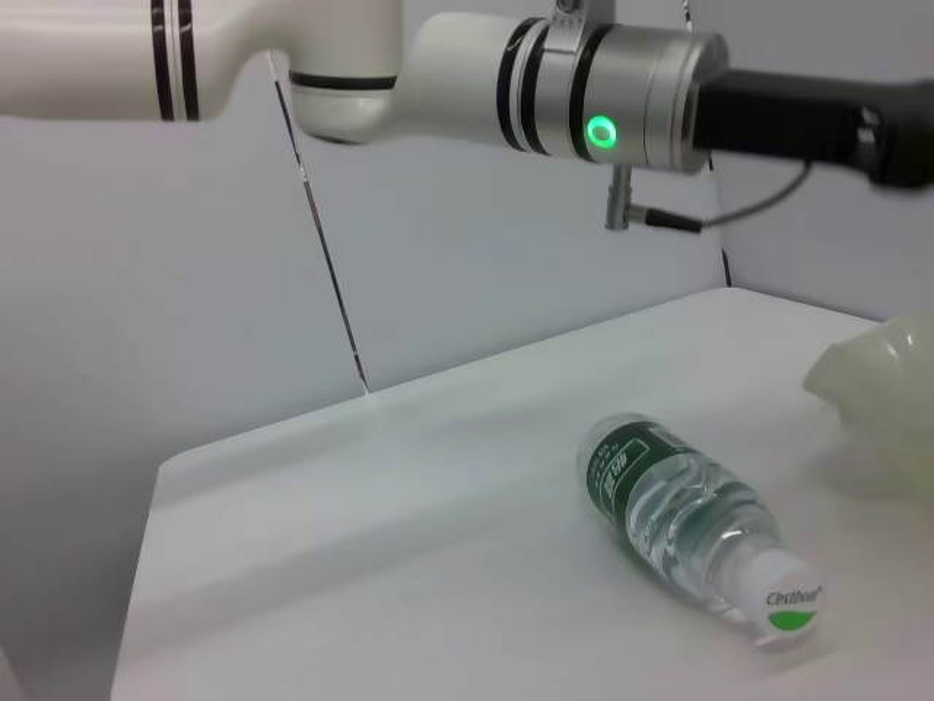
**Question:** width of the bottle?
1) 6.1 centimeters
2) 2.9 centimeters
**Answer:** 1) 6.1 centimeters

